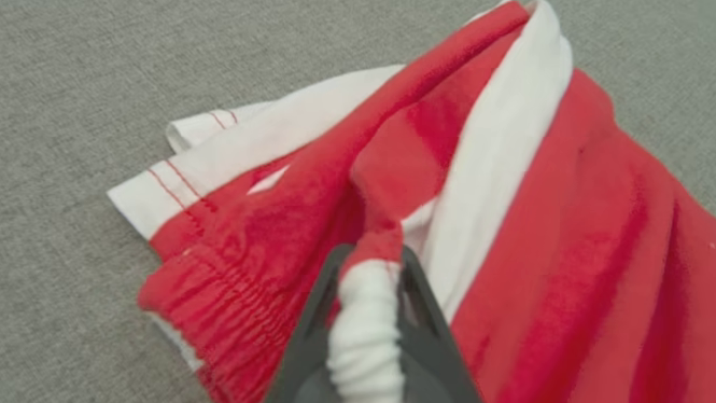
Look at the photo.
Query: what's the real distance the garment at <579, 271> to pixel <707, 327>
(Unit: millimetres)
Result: 33 millimetres
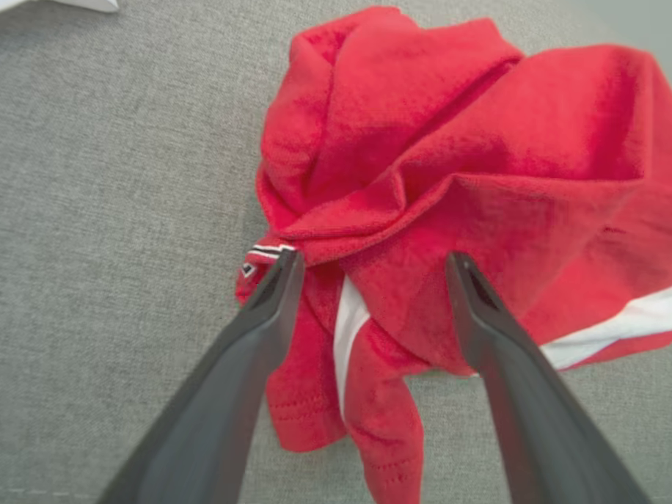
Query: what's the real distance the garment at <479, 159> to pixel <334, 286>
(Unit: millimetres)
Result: 65 millimetres
